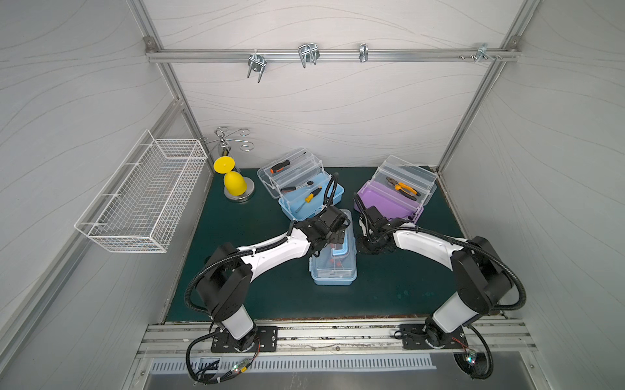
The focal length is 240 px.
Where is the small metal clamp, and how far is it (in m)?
(363, 55), 0.798 m
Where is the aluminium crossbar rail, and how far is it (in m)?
(152, 54), 0.778 m
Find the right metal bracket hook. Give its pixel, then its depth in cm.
(482, 52), 78.5 cm
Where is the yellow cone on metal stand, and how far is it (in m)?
(237, 188), 0.971 m
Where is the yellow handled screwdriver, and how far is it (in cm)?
(309, 198), 109.1 cm
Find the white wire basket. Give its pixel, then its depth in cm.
(146, 204), 70.0 cm
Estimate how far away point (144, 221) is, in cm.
66.2
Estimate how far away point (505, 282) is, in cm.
47.3
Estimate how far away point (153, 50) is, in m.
0.778
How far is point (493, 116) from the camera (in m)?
0.919
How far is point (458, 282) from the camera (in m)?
0.490
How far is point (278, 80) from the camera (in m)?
0.896
